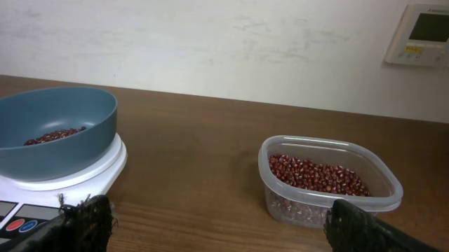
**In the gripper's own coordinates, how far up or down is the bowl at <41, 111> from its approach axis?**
Move the gripper 52 mm down.

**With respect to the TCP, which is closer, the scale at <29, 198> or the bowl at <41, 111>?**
Go with the scale.

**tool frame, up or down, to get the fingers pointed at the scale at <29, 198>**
You'd move down.

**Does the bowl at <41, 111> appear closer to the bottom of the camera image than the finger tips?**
No.

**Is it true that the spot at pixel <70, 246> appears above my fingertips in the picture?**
No.

